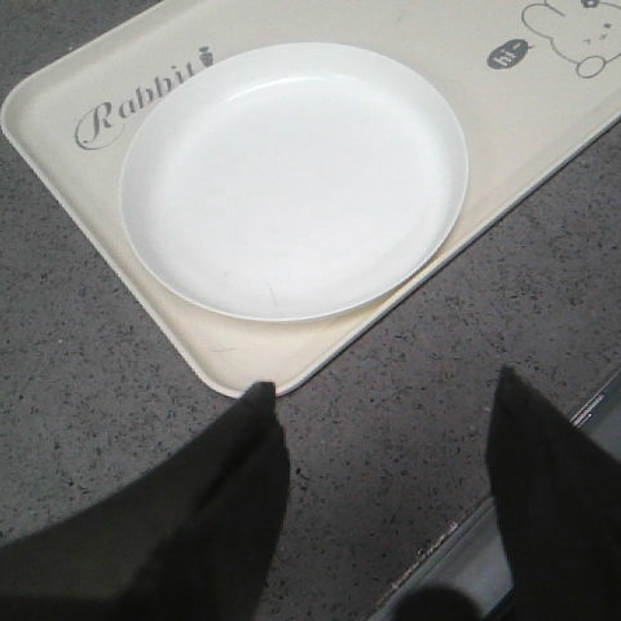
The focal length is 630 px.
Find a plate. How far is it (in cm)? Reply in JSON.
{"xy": [296, 174], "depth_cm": 35.5}
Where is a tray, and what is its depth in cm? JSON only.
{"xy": [54, 124], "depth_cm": 38.2}
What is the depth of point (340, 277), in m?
0.322
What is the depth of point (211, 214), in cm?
34.4
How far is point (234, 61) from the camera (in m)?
0.375
